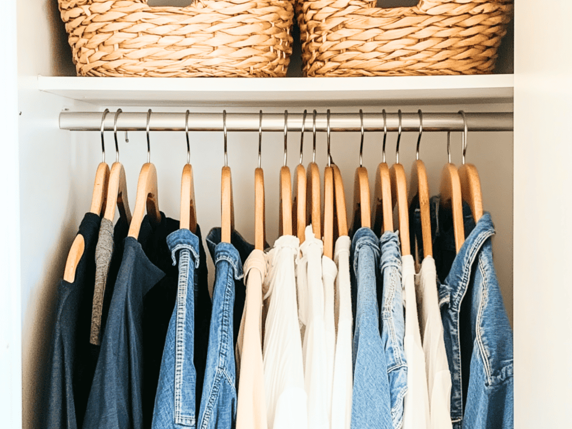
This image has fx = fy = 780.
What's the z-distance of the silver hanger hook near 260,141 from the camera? 109.6 cm from the camera.
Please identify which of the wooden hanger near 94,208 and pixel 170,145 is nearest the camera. Should be the wooden hanger near 94,208.
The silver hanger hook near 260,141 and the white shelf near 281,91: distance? Close to 9.0 cm.
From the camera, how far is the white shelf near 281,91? 103.6 cm or so.
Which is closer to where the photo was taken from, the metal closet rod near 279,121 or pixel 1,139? Pixel 1,139 is closest.
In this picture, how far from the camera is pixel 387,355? The camera is 97.8 cm from pixel 387,355.
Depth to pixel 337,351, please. I'd say 98.4 cm.
